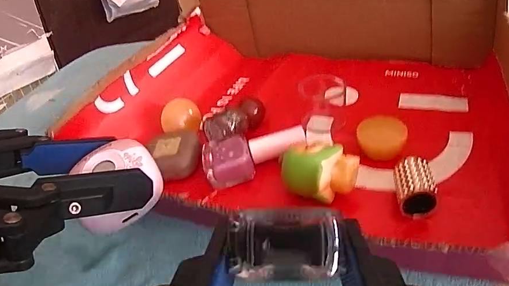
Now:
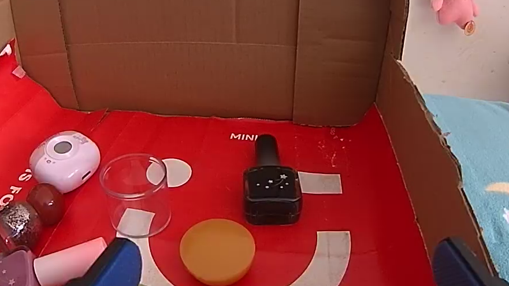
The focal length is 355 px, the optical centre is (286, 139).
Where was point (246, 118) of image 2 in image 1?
[396, 60]
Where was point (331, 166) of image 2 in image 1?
[460, 93]
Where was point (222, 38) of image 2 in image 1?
out of view
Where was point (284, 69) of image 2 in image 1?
[423, 22]
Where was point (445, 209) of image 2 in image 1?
out of view
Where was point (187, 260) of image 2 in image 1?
[361, 138]
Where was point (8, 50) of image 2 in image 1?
[198, 12]
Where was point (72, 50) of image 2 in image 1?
[253, 11]
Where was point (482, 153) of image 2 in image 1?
out of view
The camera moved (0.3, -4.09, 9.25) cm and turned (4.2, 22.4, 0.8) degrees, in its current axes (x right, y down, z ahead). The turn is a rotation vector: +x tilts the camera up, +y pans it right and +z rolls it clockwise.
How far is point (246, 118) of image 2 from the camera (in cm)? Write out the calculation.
Same point in image 1: (396, 60)
Lens distortion: too large to triangulate
Estimated depth ~ 30.4 cm
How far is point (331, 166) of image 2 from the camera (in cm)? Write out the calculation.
Same point in image 1: (460, 93)
Lens distortion: too large to triangulate
Estimated depth ~ 26.0 cm
